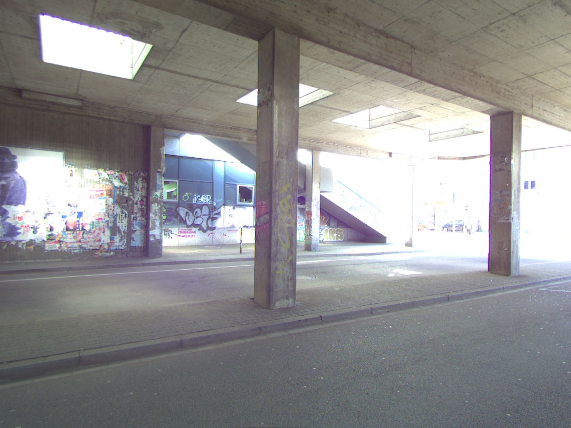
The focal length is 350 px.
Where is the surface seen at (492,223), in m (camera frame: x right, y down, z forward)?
(5.42, 0.25, 9.48)

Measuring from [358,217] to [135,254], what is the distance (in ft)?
41.1

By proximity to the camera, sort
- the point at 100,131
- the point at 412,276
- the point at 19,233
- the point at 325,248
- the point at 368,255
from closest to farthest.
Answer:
the point at 412,276 < the point at 19,233 < the point at 100,131 < the point at 368,255 < the point at 325,248

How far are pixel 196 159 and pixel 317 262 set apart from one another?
8533mm

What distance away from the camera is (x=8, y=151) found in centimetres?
996

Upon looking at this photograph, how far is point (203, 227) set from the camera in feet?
55.6

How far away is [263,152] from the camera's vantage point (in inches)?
210

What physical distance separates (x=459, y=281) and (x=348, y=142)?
415 inches

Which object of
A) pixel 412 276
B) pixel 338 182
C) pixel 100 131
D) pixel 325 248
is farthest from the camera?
pixel 338 182

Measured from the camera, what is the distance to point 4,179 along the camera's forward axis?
9.91 m

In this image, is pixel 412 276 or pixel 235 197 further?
pixel 235 197

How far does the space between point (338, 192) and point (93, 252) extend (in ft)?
41.0

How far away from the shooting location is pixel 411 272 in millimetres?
9565

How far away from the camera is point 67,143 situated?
1079 cm

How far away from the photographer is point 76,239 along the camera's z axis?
432 inches

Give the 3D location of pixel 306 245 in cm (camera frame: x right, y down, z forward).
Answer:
(92, 140, 1608)

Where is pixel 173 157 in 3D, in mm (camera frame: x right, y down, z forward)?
(-5196, -2510, 16121)

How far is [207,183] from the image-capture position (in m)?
17.1

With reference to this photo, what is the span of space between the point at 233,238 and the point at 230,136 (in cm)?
568

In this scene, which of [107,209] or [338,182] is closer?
[107,209]

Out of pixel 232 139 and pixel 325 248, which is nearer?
pixel 232 139

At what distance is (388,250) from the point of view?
56.4 feet

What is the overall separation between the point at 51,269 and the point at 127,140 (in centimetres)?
475
